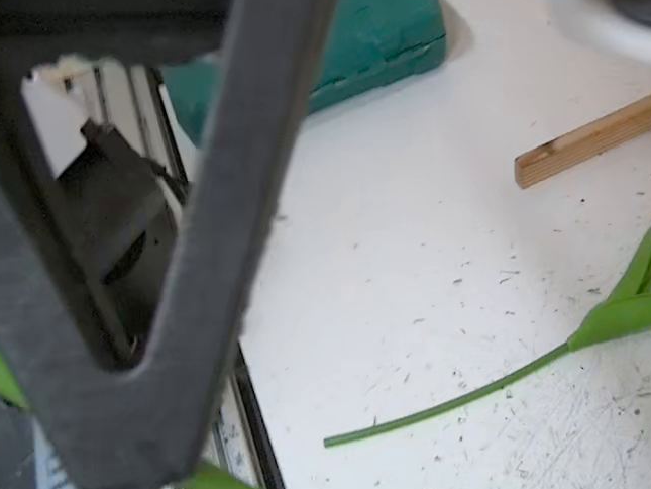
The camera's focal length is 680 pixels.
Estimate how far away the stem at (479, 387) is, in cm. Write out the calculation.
True size ≈ 15.7 cm
Opposite edges: (332, 447), (568, 352)
Size in pixels = √((568 − 332)² + (447 − 352)²) = 254 px
Distance from the camera = focal length × true size ÷ size in pixels = 680 × 15.7 ÷ 254 = 42.0 cm
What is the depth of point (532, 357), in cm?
43.3
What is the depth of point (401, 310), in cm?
46.6
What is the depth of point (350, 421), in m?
0.424
